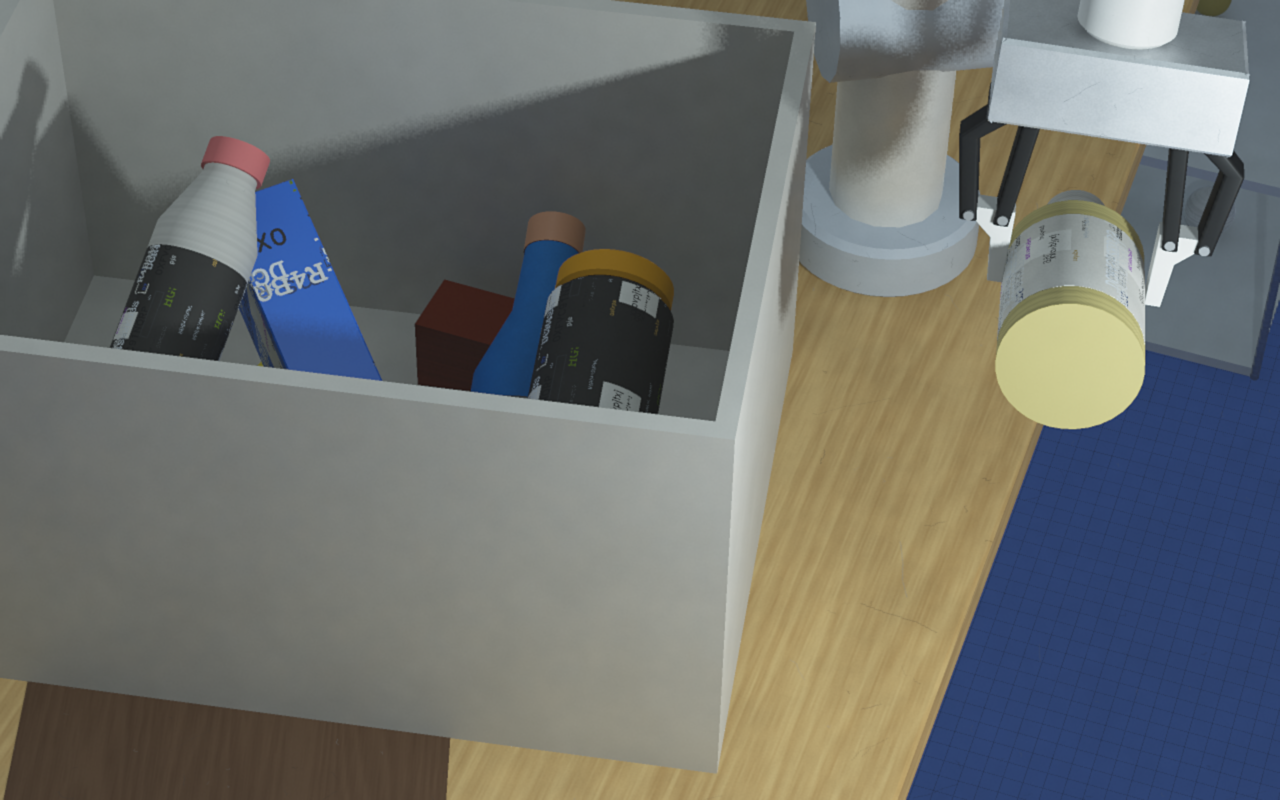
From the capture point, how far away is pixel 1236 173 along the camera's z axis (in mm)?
1252

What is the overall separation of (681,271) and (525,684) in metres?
0.292

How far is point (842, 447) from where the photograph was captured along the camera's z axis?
1.543 meters

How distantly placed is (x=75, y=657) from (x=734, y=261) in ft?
1.324

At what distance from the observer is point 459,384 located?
1549 millimetres

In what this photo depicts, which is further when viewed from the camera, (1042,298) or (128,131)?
(128,131)

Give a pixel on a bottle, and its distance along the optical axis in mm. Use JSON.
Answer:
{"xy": [1072, 314], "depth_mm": 1236}

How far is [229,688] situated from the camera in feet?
4.579

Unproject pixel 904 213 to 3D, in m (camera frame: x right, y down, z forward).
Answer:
(0.146, -0.103, 1.614)

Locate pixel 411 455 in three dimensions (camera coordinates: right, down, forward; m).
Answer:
(-0.099, 0.024, 1.268)

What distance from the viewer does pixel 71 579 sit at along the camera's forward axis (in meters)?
1.359

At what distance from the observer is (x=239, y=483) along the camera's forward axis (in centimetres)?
129.7

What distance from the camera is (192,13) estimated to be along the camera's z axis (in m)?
1.491

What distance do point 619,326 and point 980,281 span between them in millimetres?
324

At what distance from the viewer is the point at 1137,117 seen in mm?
1224

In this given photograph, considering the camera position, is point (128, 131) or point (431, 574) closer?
point (431, 574)

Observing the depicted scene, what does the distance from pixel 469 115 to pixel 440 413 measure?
302 mm

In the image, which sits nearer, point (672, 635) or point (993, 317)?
point (672, 635)
